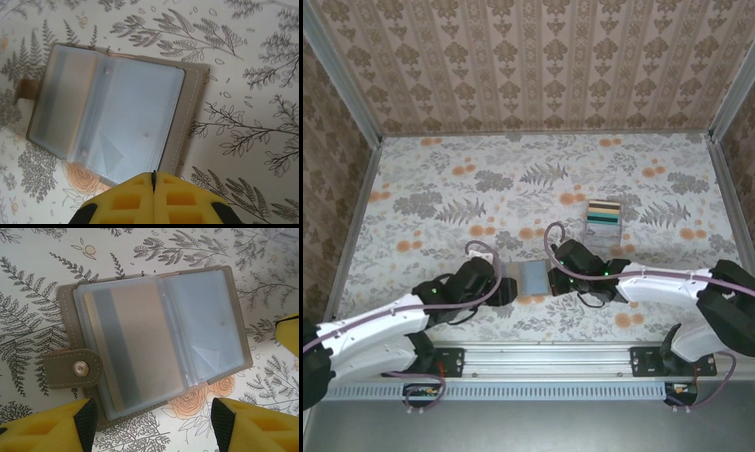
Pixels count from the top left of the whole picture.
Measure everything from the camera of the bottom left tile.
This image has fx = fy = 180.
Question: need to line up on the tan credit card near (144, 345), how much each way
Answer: left: 0.6 cm / up: 1.0 cm

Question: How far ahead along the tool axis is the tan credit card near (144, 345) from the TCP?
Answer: around 5.0 cm

